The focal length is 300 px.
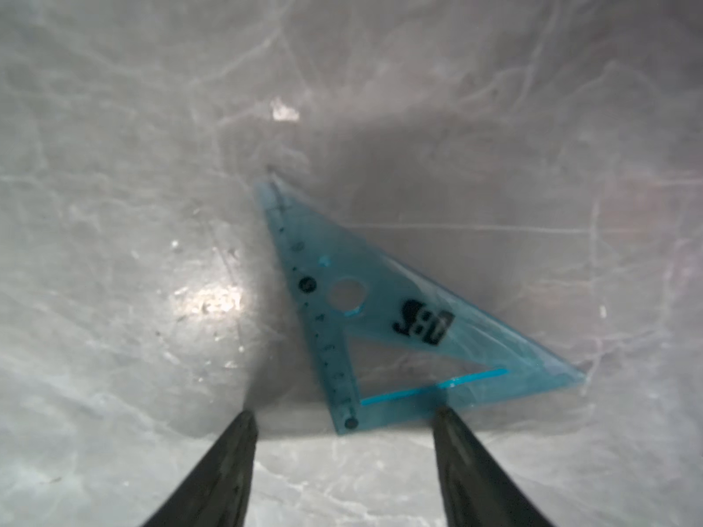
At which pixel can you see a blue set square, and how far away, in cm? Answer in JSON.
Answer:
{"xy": [381, 329], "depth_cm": 7.9}

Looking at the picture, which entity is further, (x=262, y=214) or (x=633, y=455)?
(x=633, y=455)

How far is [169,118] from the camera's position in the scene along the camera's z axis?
57 millimetres

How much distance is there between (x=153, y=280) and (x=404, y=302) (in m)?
0.06

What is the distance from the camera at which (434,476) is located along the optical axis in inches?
3.96

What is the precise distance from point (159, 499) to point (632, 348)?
15.2cm

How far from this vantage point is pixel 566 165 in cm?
6.7

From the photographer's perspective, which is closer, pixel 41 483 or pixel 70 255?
pixel 70 255

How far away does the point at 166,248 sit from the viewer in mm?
67

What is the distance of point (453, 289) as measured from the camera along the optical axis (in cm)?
7.6

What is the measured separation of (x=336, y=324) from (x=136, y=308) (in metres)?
0.05

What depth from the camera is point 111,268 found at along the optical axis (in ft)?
0.22

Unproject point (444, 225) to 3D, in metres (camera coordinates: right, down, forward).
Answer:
(0.022, -0.008, 0.070)

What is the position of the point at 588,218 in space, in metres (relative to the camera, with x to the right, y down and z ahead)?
(0.056, -0.010, 0.072)

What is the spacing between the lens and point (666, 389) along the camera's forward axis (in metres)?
0.09

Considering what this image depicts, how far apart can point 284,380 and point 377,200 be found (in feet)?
0.17

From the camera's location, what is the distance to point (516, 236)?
0.07 metres
